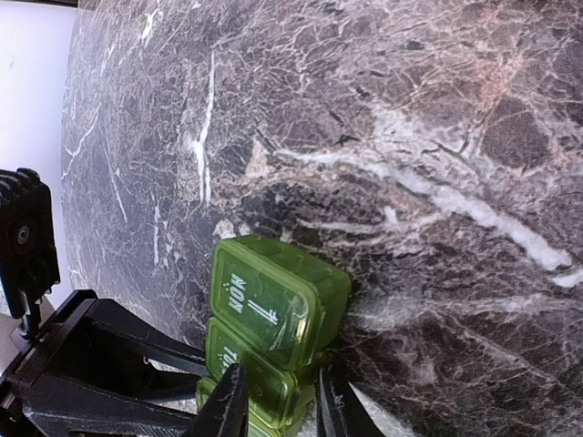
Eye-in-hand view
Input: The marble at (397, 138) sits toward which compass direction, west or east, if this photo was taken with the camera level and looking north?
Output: East
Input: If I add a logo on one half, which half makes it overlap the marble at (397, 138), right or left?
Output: Right
